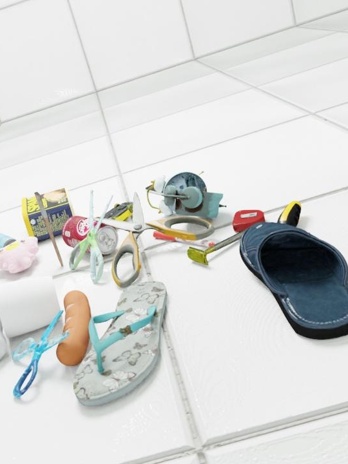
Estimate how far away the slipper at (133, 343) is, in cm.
78.3
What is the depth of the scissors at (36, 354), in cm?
79.0
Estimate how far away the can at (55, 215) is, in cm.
127.8
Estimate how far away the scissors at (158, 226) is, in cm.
100.1
